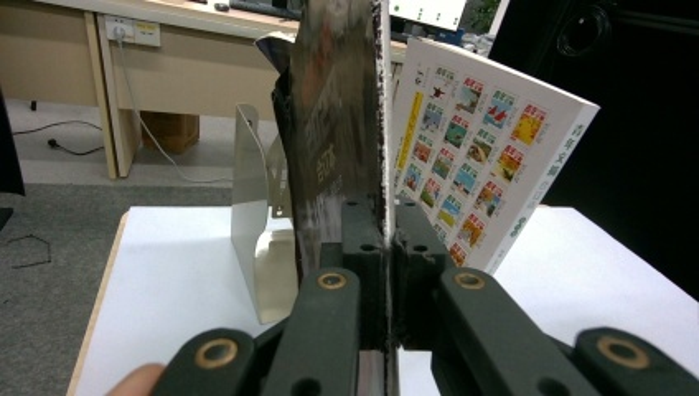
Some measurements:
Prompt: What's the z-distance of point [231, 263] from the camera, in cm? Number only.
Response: 40.7

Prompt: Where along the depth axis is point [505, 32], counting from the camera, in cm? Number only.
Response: 144.2

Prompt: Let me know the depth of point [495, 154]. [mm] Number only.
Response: 319

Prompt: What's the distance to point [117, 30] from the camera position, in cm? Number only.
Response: 126.3

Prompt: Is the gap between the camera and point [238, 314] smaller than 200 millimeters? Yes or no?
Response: no

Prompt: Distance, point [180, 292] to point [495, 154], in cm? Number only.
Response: 33.1

